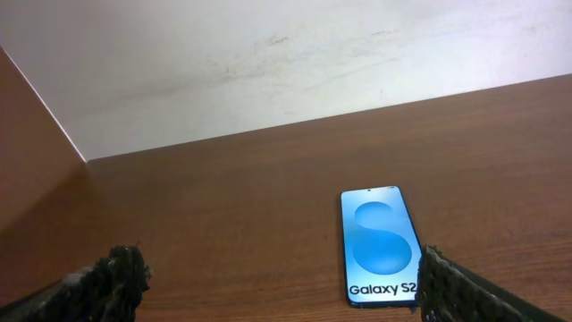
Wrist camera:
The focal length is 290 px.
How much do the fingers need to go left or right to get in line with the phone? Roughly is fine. 0.10 meters right
